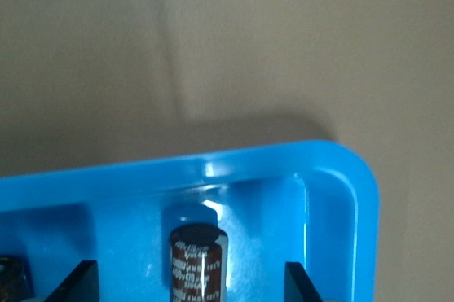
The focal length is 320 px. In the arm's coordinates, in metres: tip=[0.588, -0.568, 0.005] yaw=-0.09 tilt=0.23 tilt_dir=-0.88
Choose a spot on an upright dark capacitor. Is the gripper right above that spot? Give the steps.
Upright dark capacitor: at (199, 275)
Spot straight below the gripper: (191, 279)
Offset right in the image ≈ 0.003 m
Offset up in the image ≈ 0.013 m
Image right, in the arm's axes = (cos(yaw), sin(yaw)) = (cos(-0.09), sin(-0.09)) = (0.996, -0.090)
Image up, in the arm's axes = (-sin(yaw), cos(yaw)) = (0.090, 0.996)
Move = offset right × image right + offset up × image up = 0.003 × (0.996, -0.090) + 0.013 × (0.090, 0.996) = (0.004, 0.013) m
Target = tip + move = (0.588, -0.568) + (0.004, 0.013) = (0.592, -0.555) m
Length of the move = √(0.004² + 0.013²) = 0.014 m
Lined up (within 0.02 m)? 0.014 < 0.02, so yes
